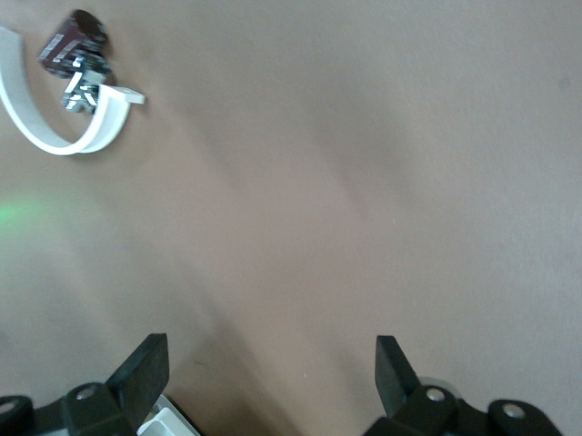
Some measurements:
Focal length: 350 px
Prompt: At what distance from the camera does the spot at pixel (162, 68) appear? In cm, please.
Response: 29.1

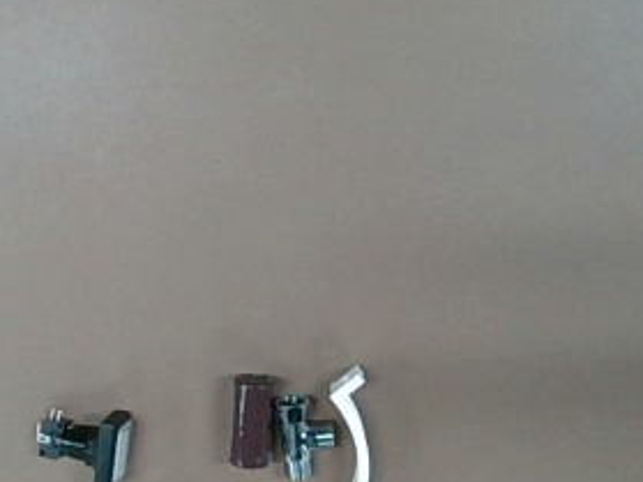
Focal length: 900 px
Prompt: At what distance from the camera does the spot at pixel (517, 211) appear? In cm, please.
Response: 62.6

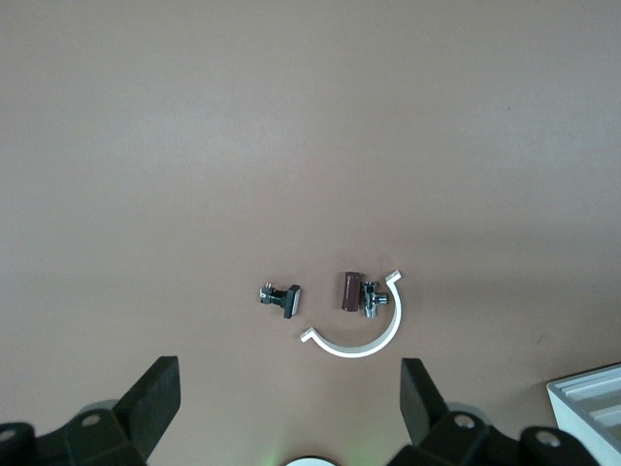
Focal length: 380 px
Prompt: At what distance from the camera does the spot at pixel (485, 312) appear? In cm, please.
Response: 62.7

